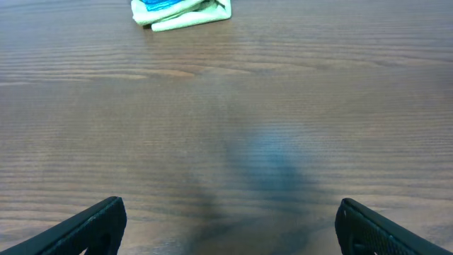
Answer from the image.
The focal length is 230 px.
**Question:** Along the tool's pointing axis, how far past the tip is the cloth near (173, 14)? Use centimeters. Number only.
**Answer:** 32.3

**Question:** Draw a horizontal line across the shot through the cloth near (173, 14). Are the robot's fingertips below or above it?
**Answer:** below

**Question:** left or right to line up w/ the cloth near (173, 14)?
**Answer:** left

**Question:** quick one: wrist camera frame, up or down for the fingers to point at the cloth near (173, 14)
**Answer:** up

